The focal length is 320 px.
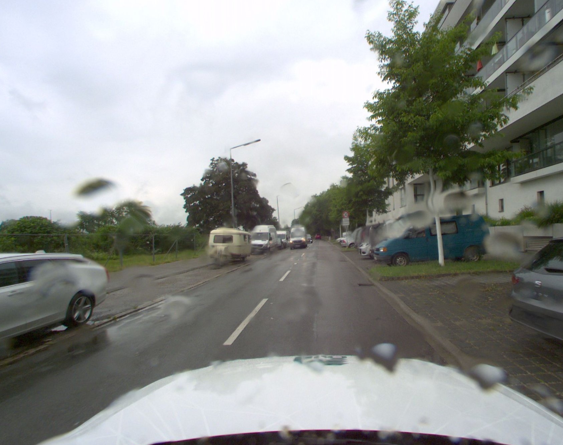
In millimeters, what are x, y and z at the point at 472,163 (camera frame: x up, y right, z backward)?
(1812, 5917, -9496)

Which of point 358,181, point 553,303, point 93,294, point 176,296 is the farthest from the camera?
point 358,181

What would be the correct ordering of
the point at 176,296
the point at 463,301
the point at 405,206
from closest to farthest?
the point at 463,301
the point at 176,296
the point at 405,206

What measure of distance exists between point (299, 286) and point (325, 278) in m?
1.64

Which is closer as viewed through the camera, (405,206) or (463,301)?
(463,301)

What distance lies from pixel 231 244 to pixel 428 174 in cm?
1241

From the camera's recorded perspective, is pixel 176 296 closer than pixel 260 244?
Yes

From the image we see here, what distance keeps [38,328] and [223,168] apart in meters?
62.3

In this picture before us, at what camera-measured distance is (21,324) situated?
556 centimetres

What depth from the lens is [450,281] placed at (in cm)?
845

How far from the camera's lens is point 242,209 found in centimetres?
6227

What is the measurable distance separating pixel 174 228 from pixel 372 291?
37445 millimetres

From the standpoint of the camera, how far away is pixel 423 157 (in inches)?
387

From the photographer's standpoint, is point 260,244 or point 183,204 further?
point 183,204

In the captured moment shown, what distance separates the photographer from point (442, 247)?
12.2 meters

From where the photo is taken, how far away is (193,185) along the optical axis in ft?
211

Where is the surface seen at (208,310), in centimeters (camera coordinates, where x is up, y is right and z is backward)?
(-179, -147, -681)

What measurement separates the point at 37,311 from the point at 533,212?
19.7 m

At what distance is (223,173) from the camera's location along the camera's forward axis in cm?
6472

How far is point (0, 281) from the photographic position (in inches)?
209

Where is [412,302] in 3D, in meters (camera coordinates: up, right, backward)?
(-1.60, 2.67, -6.30)

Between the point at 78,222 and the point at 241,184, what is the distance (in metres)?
29.9

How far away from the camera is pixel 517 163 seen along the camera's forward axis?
18227 mm
